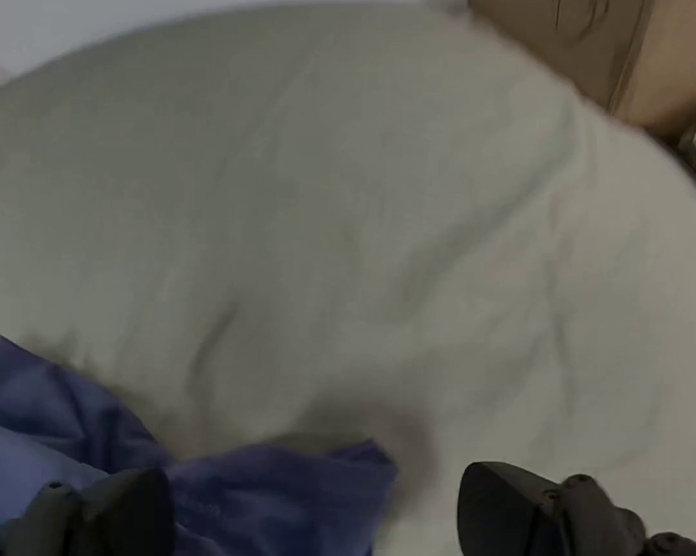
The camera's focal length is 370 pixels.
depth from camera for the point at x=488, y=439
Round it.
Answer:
14 centimetres
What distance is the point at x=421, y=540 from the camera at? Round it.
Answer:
12 centimetres
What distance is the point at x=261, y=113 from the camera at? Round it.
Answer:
29 centimetres
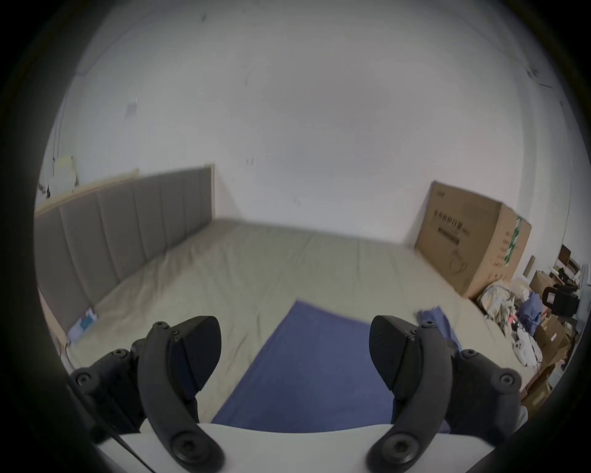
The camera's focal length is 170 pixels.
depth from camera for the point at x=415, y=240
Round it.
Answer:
112 centimetres
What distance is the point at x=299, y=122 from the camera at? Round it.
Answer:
92 centimetres
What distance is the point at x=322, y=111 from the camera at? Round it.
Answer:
87 centimetres
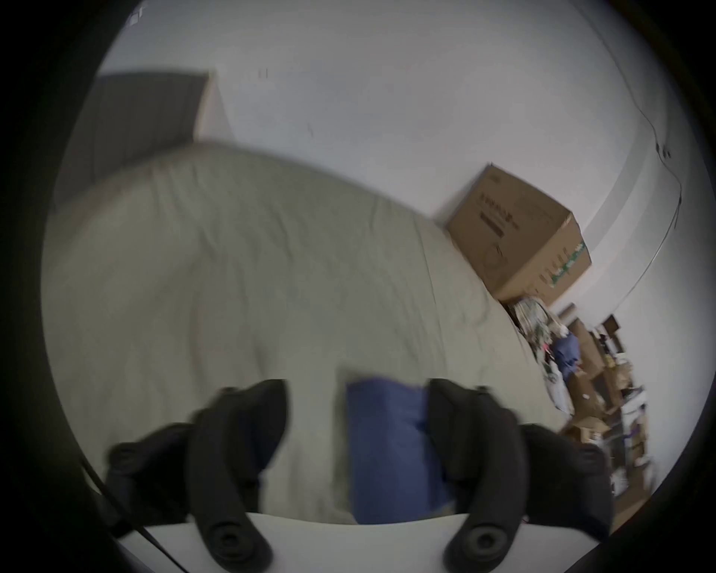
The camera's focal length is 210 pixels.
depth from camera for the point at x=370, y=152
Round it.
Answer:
90 centimetres
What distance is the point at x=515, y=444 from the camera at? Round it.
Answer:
4 centimetres
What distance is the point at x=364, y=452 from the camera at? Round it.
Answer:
18 centimetres
